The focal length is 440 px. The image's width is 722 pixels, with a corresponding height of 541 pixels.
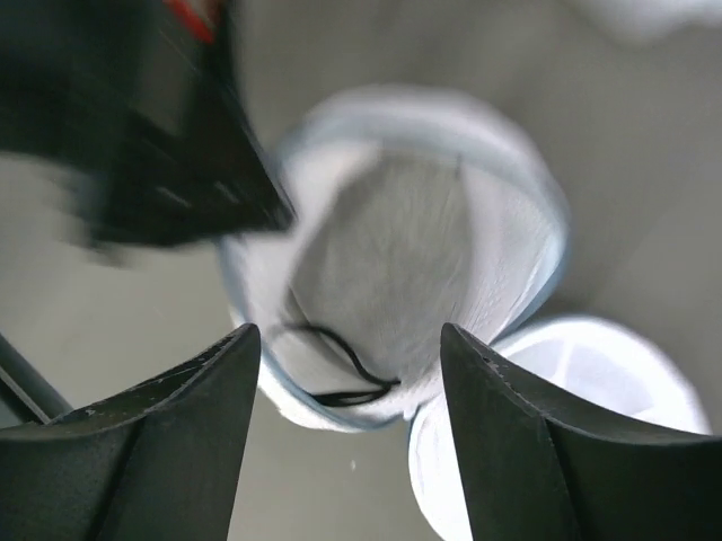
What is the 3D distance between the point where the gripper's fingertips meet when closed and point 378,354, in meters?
0.086

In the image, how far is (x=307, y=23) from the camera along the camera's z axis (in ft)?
0.989

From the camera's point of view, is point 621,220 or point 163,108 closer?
point 163,108

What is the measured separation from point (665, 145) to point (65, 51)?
0.289m

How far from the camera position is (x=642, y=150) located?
256mm

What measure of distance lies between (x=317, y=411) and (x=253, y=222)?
95 mm

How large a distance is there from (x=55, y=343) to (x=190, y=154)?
28.4 cm

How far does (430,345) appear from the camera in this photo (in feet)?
0.709

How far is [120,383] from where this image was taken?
1.097ft

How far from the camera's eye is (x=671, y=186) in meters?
0.252

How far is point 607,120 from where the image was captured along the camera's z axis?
26.0 cm

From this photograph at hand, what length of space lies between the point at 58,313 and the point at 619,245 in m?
0.406

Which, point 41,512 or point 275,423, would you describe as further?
point 275,423

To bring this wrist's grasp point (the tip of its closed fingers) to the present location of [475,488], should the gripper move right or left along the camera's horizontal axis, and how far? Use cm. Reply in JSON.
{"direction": "right", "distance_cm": 3.2}

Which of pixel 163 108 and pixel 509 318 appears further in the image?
pixel 509 318

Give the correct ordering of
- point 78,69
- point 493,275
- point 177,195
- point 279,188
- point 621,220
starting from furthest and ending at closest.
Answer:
point 621,220 → point 493,275 → point 279,188 → point 177,195 → point 78,69

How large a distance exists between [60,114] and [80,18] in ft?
0.083

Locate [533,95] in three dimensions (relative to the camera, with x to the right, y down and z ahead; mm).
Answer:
(106, -110, 269)

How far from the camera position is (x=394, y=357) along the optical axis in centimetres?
22.6

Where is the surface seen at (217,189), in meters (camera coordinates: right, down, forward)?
(-0.056, -0.033, 0.171)

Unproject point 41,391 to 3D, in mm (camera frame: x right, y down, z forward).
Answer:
(-258, 95, 352)

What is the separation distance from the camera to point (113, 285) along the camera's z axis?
33.6 cm

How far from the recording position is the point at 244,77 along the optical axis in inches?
12.29

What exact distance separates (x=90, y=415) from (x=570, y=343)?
0.746 feet

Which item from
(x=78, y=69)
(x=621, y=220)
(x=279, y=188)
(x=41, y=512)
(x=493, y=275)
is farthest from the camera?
(x=621, y=220)

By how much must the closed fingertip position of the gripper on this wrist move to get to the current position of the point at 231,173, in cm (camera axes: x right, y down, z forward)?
(-4.6, -5.9, 2.1)

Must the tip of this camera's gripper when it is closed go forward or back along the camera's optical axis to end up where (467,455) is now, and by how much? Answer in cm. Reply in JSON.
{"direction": "back", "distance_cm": 3.5}
